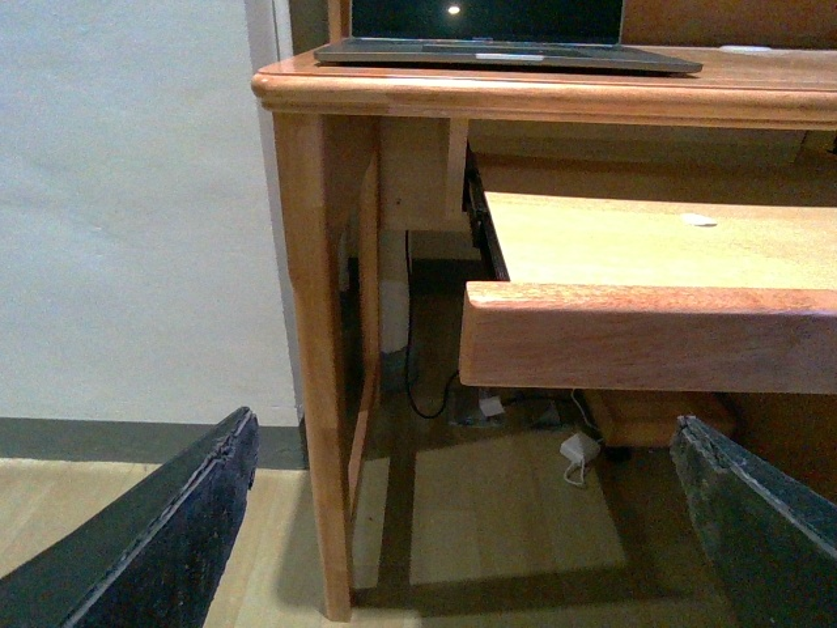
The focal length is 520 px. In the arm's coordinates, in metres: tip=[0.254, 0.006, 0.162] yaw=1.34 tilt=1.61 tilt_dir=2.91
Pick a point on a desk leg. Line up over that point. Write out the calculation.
Desk leg: at (323, 151)
Spot straight below the gripper: (448, 599)
Error right in the image: about -0.079 m
Error up in the image: about 0.332 m
Image right, in the arm's axes = (cos(yaw), sin(yaw)) = (cos(1.34), sin(1.34)) = (0.229, 0.973)
Image up, in the arm's axes = (-sin(yaw), cos(yaw)) = (-0.973, 0.229)
Move = error right * image right + error up * image up = -0.079 * (0.229, 0.973) + 0.332 * (-0.973, 0.229) = (-0.341, -0.001) m
Target = tip + move = (0.254, 0.006) + (-0.341, -0.001) = (-0.087, 0.005) m
Distance to move = sqrt((-0.341)^2 + (-0.001)^2) = 0.341 m
Lined up to begin with (within 0.02 m)? 0.341 >= 0.02, so no
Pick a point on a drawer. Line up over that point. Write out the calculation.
Drawer: at (637, 291)
Spot straight below the gripper: (448, 599)
Error right in the image: about 0.087 m
Error up in the image: about 0.126 m
Image right, in the arm's axes = (cos(yaw), sin(yaw)) = (cos(1.34), sin(1.34)) = (0.229, 0.973)
Image up, in the arm's axes = (-sin(yaw), cos(yaw)) = (-0.973, 0.229)
Move = error right * image right + error up * image up = 0.087 * (0.229, 0.973) + 0.126 * (-0.973, 0.229) = (-0.103, 0.114) m
Target = tip + move = (0.254, 0.006) + (-0.103, 0.114) = (0.151, 0.120) m
Distance to move = sqrt((-0.103)^2 + 0.114^2) = 0.154 m
Lined up to begin with (within 0.02 m)? 0.154 >= 0.02, so no
